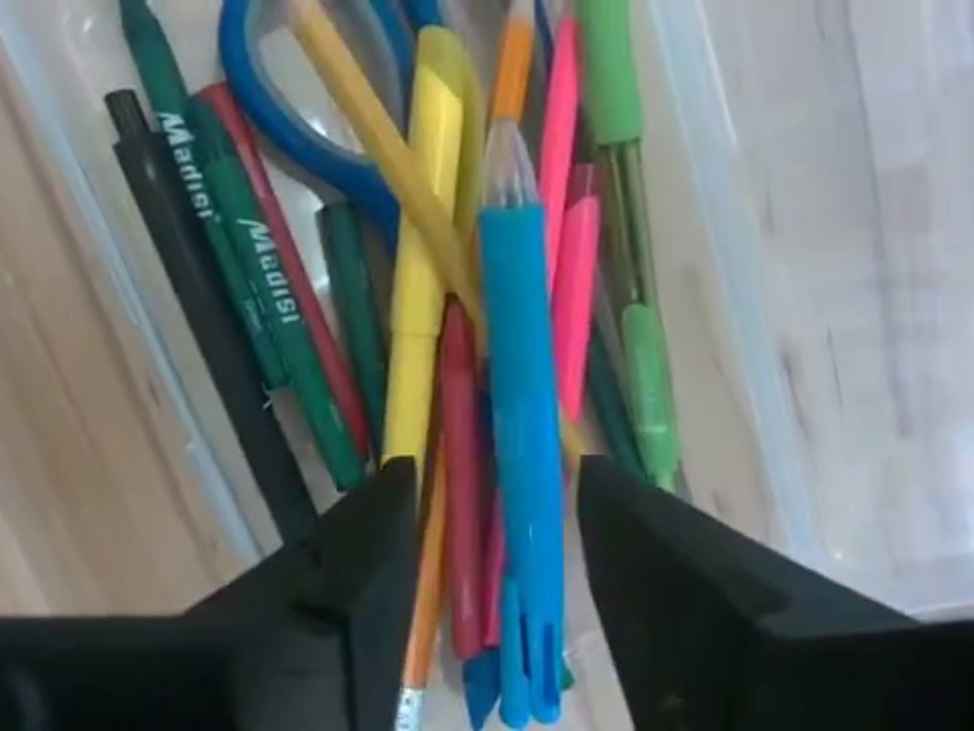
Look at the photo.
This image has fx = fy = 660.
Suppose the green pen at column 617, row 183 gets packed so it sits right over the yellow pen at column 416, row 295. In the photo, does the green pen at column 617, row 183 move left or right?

Left

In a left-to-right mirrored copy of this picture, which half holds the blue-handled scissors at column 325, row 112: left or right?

Right

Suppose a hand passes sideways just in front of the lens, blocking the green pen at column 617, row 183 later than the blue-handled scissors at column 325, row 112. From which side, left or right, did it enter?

Left

